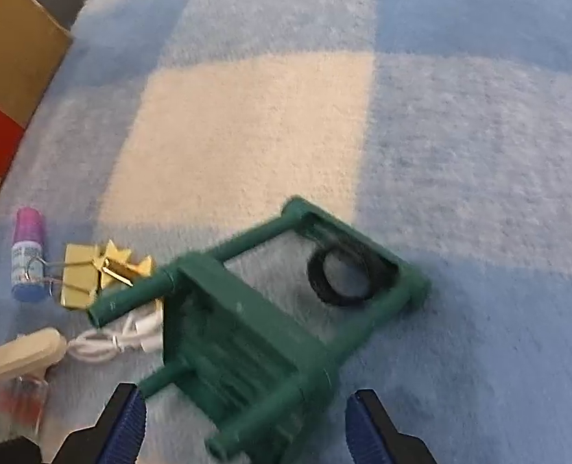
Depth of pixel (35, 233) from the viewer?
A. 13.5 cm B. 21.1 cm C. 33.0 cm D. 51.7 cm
B
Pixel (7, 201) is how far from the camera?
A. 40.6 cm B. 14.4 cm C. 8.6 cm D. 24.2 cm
D
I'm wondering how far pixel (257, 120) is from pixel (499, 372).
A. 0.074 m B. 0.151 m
B
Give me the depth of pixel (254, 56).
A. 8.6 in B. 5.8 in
A
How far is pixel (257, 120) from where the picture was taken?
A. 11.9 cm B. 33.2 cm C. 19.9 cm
C
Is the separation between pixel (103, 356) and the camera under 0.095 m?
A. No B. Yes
A
